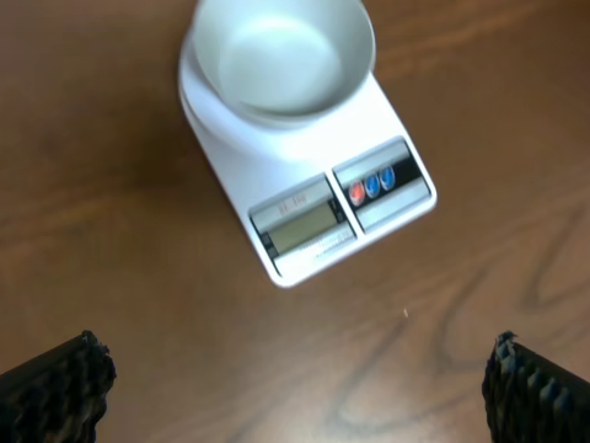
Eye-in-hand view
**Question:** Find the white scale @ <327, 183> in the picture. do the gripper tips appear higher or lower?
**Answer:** Lower.

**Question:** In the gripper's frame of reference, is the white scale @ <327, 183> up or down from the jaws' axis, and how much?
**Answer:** 3.7 cm down.

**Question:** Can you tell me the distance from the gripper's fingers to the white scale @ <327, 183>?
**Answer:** About 22.3 cm.

